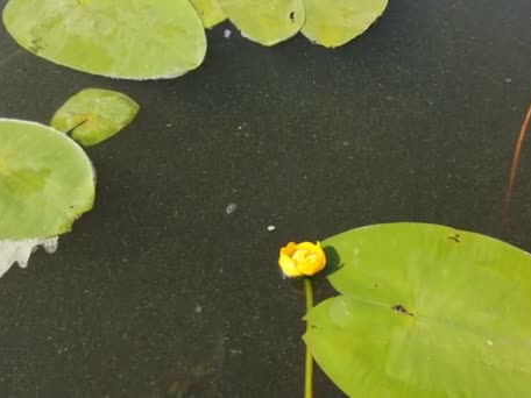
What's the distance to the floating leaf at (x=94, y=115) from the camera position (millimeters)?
approx. 945mm
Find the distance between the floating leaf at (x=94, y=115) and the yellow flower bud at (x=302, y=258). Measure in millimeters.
approx. 274mm
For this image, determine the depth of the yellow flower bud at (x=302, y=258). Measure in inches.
approx. 32.4in
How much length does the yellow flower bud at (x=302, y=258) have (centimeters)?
approx. 4.0cm
